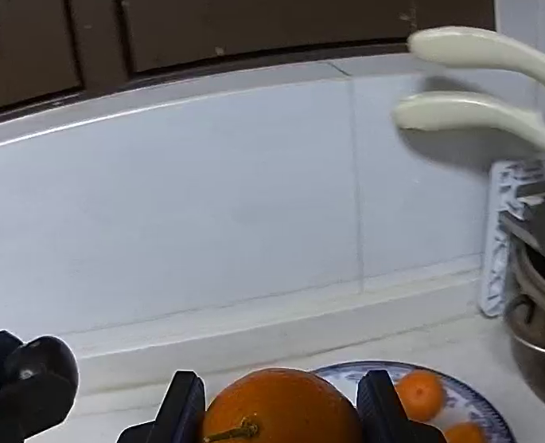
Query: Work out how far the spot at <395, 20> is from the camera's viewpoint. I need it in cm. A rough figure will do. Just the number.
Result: 41
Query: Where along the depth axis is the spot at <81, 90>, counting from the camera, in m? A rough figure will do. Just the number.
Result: 0.39
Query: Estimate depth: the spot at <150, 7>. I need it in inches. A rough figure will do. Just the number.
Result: 15
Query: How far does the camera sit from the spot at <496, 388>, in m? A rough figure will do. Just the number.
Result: 0.36
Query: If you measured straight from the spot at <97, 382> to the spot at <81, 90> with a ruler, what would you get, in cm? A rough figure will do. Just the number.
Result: 26
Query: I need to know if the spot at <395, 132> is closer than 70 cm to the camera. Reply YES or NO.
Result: YES
